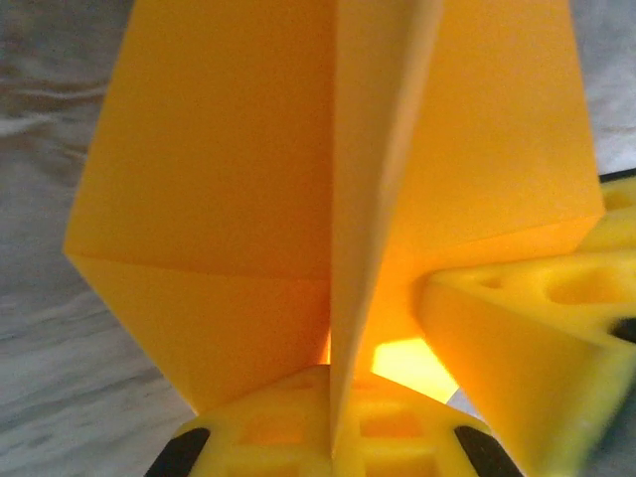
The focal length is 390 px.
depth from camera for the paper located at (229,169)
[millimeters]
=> ~68 mm
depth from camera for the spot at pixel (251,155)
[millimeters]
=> ~69 mm
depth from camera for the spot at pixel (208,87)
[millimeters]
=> ~64 mm
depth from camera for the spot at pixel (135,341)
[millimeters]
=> ~71 mm
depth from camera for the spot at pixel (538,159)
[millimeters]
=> ~81 mm
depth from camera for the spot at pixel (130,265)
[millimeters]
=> ~65 mm
